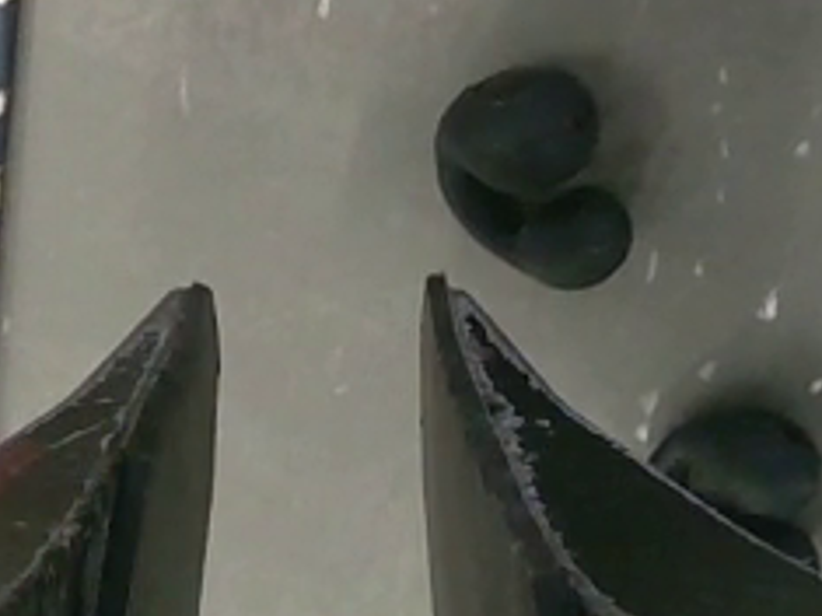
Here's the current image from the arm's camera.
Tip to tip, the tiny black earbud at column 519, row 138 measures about 1.0 in.
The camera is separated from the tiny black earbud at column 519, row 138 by 5.9 in.
